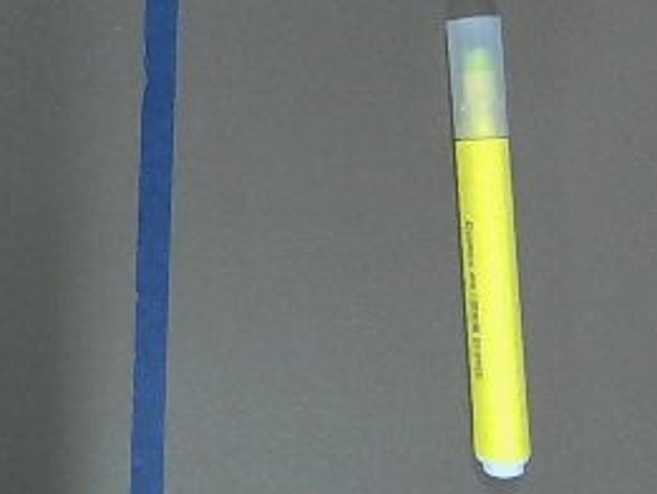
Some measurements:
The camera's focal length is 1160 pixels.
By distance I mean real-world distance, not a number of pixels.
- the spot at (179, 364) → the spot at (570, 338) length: 12 cm
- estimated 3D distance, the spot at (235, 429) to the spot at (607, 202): 13 cm
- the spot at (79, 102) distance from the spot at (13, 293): 6 cm
